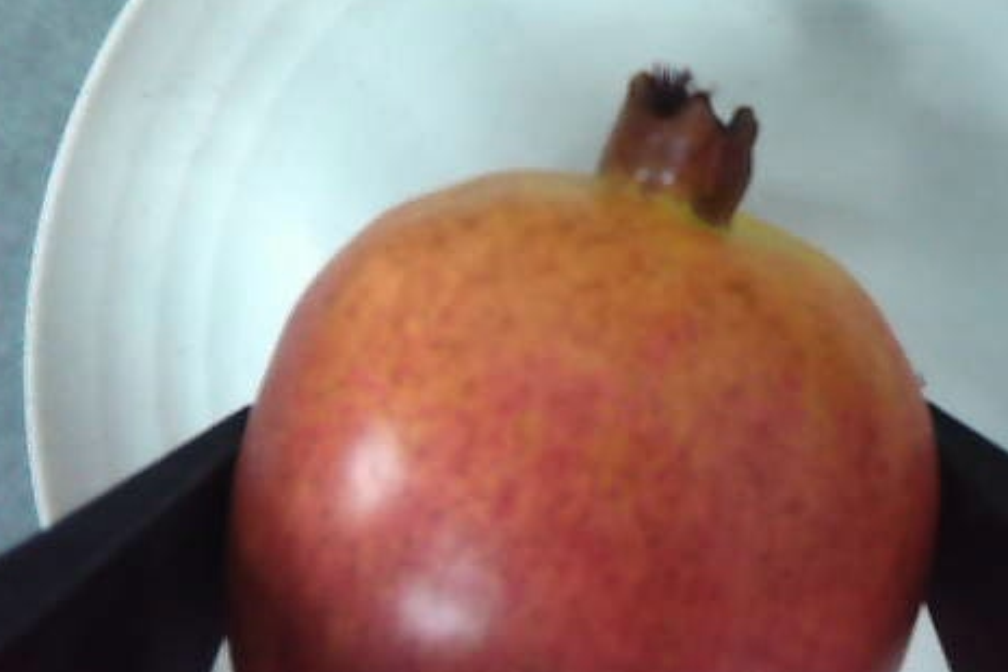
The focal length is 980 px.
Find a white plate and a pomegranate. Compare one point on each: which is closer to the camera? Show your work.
White plate: pixel (976, 7), depth ≈ 14.4 cm
Pomegranate: pixel (586, 460), depth ≈ 7.8 cm
Compare the depths: 7.8 < 14.4
Closer: pomegranate
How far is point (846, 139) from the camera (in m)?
0.149
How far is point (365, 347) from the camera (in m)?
0.084
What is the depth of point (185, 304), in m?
0.170
